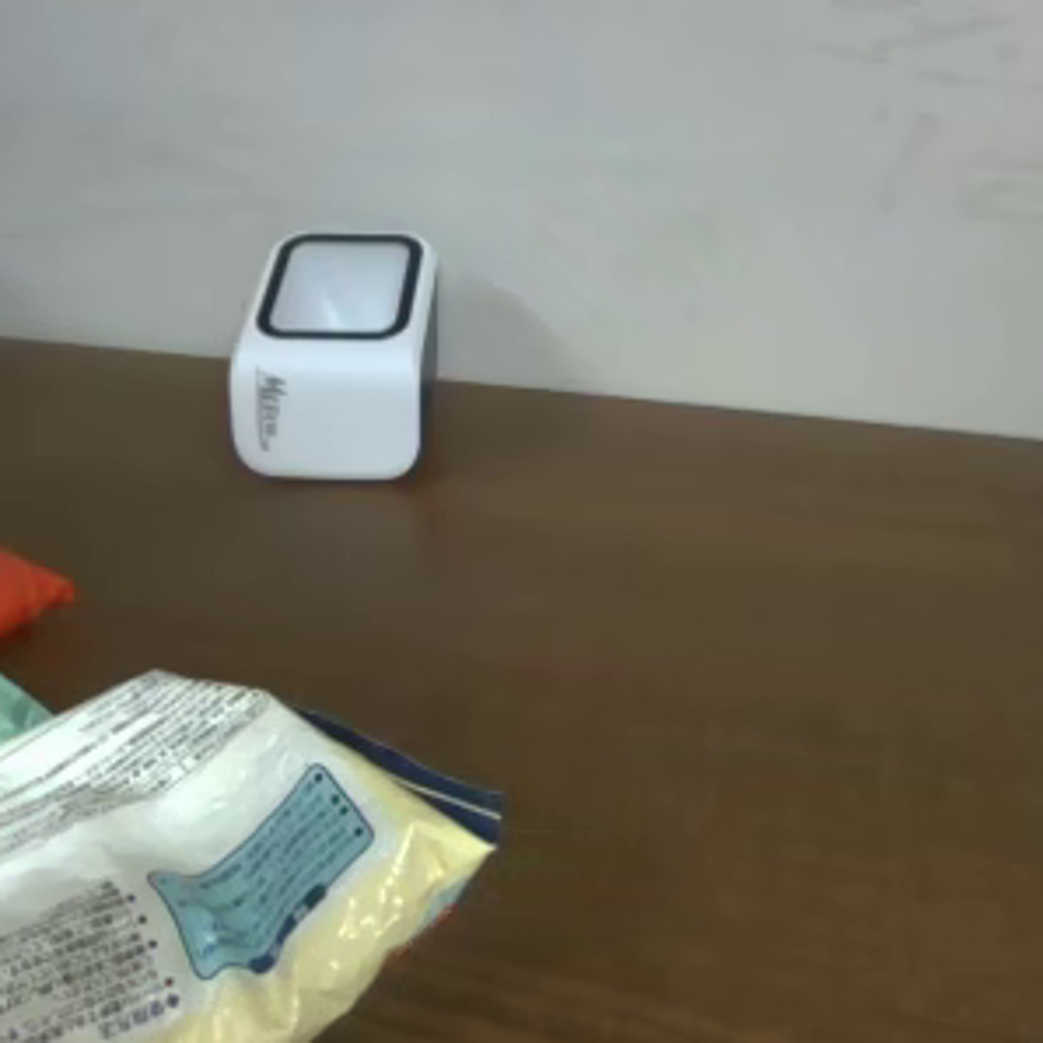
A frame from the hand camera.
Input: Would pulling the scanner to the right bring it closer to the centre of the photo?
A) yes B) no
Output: A
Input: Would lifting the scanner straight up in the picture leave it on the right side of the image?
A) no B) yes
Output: A
